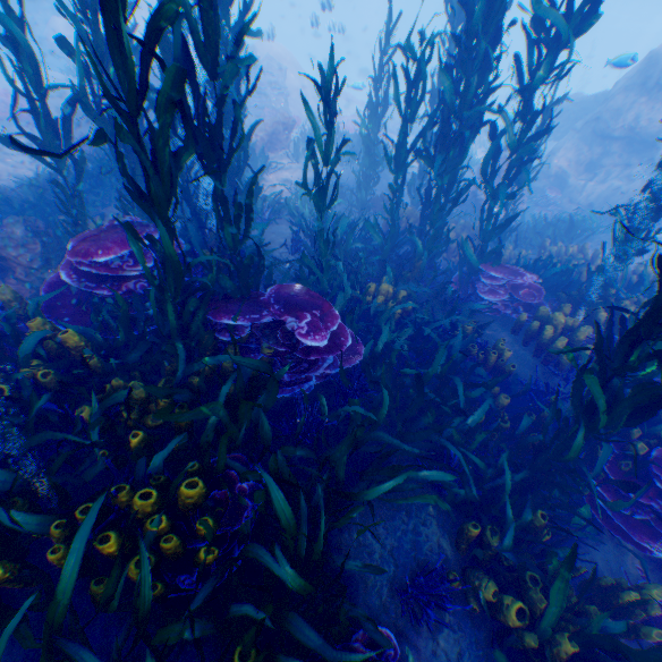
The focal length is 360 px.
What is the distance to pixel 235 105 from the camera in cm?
363

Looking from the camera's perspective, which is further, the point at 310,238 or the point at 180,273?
the point at 310,238

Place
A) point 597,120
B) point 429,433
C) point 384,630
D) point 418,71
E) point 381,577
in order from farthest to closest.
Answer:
point 597,120, point 418,71, point 429,433, point 381,577, point 384,630

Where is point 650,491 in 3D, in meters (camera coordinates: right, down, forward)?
(3.62, 1.82, 3.98)

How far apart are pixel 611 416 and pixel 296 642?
10.4ft

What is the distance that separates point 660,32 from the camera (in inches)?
2671

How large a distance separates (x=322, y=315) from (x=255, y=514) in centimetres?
220

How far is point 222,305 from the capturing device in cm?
406

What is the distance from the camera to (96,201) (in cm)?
964

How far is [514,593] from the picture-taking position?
339 centimetres

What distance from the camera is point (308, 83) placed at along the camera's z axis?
954 inches

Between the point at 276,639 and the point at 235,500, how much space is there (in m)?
1.02

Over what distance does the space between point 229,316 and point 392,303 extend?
299cm

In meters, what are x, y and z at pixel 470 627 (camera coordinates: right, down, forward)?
(1.29, 2.71, 3.25)

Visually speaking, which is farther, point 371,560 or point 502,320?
point 502,320

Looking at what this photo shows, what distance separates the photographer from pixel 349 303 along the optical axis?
609cm

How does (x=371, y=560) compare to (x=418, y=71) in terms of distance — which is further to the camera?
(x=418, y=71)

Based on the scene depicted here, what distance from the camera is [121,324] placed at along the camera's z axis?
3.72 meters

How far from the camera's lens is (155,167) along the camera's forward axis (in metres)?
2.89

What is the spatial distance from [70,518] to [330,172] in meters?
4.51

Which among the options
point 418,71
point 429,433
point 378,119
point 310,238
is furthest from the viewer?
point 378,119

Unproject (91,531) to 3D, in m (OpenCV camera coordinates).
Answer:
(-1.50, 1.26, 2.31)

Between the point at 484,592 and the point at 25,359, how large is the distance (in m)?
4.77
